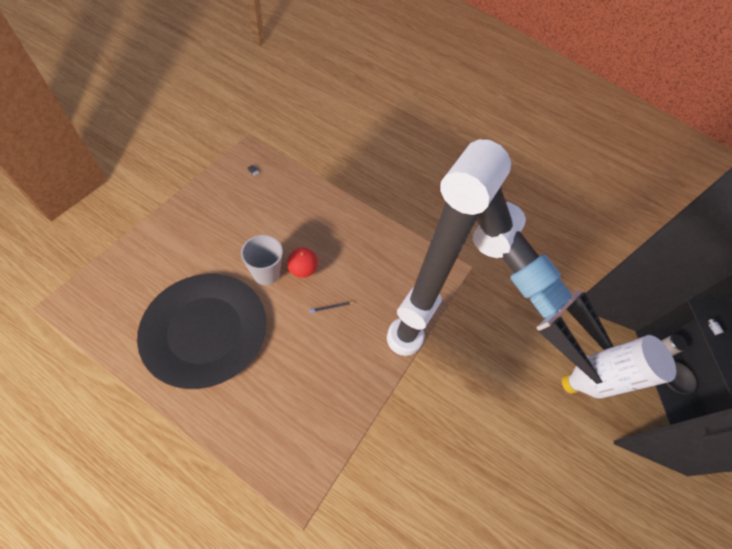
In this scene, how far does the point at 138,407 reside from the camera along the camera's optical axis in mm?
1463

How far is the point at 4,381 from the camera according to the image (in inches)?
57.72

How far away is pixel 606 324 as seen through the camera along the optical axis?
5.861ft

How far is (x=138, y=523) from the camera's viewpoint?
1300 millimetres

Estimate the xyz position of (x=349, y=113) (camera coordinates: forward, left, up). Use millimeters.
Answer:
(2276, 85, 849)

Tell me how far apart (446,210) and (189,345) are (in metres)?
0.645

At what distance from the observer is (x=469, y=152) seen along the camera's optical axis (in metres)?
0.504

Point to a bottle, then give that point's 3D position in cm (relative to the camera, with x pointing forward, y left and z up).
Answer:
[625, 369], at (59.3, -35.7, -13.0)

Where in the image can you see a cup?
(263, 257)

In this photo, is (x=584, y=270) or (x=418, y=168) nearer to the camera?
(x=584, y=270)

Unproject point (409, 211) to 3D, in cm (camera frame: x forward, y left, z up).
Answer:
(198.6, -20.0, 28.9)

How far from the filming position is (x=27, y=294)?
1.626 metres

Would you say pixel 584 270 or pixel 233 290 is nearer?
pixel 233 290

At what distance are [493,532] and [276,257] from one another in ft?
3.684

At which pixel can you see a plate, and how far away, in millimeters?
(201, 331), 938 millimeters

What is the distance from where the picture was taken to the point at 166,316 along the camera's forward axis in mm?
944

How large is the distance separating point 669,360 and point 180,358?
867 millimetres

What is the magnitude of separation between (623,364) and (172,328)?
84.8 centimetres

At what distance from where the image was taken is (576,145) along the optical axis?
7.585 ft
